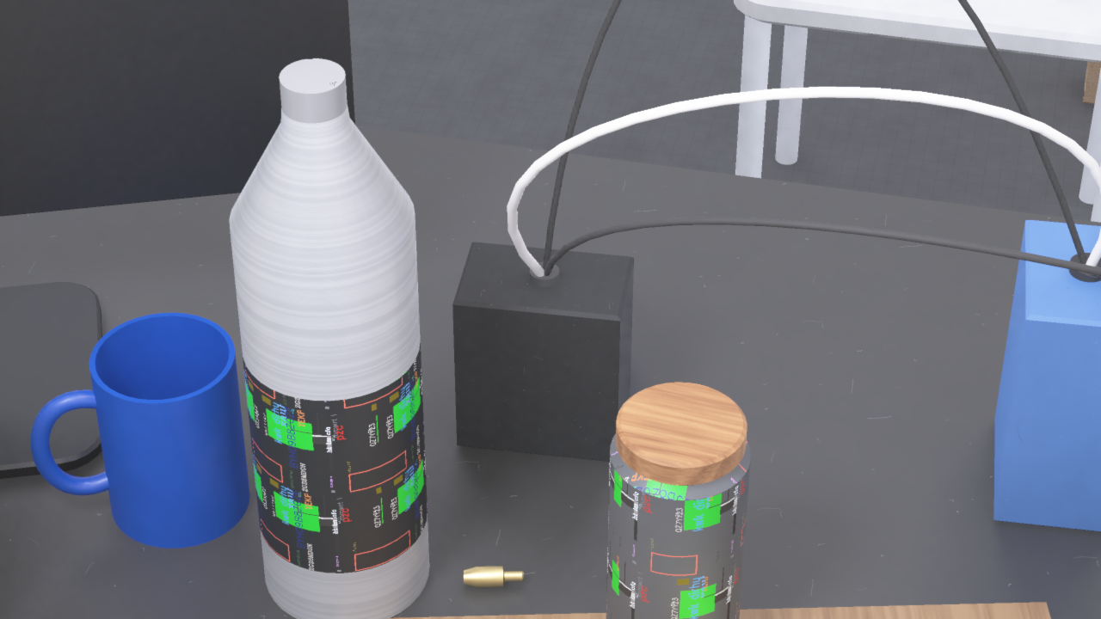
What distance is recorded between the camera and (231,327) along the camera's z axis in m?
1.426

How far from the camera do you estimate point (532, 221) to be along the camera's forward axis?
1.514 metres

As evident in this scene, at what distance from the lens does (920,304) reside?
1445mm

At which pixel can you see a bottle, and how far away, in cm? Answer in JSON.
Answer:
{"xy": [332, 361], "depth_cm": 111.6}

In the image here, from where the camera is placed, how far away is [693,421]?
44.48 inches

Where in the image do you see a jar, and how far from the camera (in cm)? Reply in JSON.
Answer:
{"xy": [677, 505], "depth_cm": 111.7}

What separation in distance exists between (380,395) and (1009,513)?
370mm

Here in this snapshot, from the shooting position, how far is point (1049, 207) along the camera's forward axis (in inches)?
114.19

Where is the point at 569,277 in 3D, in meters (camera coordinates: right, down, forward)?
(0.011, -0.018, 1.292)

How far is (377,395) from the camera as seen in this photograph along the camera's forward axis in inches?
44.82

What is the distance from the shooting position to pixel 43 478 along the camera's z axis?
1318mm

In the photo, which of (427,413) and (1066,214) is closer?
(1066,214)

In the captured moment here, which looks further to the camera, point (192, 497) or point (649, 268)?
point (649, 268)

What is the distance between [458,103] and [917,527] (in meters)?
1.866

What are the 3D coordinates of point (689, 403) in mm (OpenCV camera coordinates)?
(67, 46, 1140)

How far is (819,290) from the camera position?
4.779 ft

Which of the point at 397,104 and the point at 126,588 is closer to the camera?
the point at 126,588

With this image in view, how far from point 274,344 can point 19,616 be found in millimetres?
237

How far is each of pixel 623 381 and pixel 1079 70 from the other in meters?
1.986
